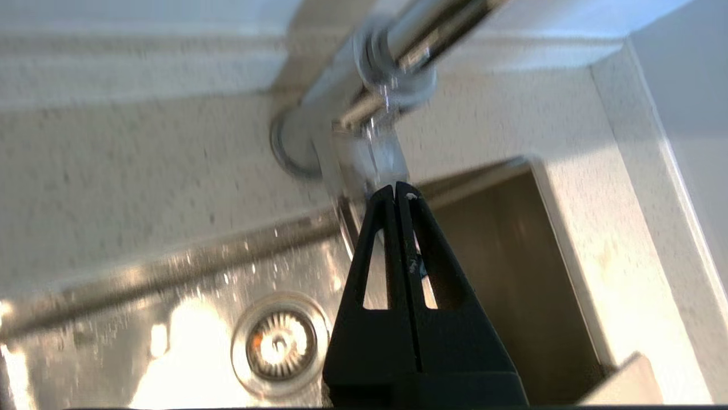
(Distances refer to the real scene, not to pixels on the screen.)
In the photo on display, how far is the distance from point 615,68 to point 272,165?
413 mm

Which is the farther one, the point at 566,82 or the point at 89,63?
the point at 566,82

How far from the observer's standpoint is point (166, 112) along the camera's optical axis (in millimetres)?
237

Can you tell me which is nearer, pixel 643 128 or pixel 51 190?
pixel 51 190

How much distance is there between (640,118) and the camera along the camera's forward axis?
416mm

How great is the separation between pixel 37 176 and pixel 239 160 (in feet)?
0.355

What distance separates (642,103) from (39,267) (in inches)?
21.74

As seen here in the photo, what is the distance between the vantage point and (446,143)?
1.177 ft

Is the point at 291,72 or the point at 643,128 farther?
the point at 643,128

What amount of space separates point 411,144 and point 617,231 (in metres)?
0.283

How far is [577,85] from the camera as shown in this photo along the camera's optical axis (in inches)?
17.76

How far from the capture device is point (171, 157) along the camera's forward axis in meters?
0.233

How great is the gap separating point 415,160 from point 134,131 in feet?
0.712

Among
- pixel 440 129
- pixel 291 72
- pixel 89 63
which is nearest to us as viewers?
pixel 89 63

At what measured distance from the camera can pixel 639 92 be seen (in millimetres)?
411

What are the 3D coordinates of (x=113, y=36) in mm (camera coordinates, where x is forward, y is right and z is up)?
(189, -128, 86)

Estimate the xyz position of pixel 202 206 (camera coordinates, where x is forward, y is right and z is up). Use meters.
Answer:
(0.236, -0.103, -0.001)

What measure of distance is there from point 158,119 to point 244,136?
54mm

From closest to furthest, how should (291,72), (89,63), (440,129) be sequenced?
(89,63) → (291,72) → (440,129)

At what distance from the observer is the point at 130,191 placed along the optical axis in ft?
0.723

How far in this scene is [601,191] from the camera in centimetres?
43.1

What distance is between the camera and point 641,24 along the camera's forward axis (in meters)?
0.394

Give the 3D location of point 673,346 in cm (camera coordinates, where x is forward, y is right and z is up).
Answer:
(42.8, 36.6, -16.7)
